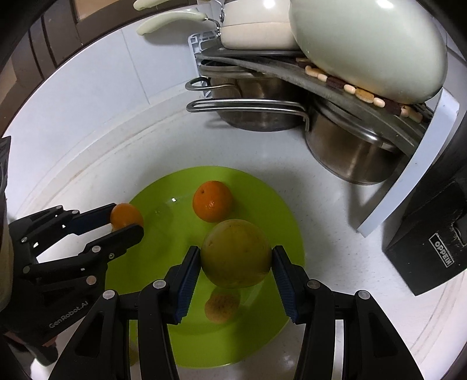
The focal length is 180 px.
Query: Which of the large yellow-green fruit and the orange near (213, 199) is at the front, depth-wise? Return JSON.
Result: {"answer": "large yellow-green fruit"}
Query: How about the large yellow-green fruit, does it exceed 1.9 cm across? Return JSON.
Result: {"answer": true}
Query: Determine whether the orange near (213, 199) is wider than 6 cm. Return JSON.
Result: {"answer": false}
